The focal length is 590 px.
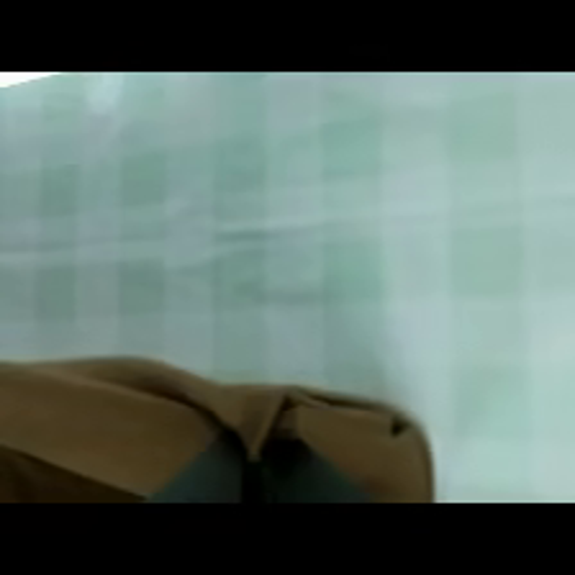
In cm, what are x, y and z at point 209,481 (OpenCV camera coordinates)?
(-1.0, 3.9, 14.1)

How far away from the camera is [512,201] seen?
344 mm

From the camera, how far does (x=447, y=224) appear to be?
0.36m

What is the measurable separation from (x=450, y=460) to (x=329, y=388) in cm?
8.3

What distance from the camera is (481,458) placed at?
33.8 centimetres

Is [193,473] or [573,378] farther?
[573,378]

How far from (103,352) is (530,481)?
0.988ft

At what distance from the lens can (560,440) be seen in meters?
0.32

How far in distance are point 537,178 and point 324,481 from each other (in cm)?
27.5

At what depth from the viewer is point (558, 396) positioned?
1.077 ft

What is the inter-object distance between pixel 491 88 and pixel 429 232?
0.09 metres

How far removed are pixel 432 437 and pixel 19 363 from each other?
0.33m

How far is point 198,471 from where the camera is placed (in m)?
0.15

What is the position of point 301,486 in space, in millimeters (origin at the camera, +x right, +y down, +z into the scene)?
(12, 39, 138)

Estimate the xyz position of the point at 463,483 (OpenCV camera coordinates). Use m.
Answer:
(0.123, 0.095, 0.340)

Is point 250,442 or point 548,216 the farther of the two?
point 548,216

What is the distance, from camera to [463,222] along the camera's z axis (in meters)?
0.35

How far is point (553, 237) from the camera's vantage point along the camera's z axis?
0.33 meters

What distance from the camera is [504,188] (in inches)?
13.62

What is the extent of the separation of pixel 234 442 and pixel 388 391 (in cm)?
21.6

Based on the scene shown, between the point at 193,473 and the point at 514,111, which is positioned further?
the point at 514,111
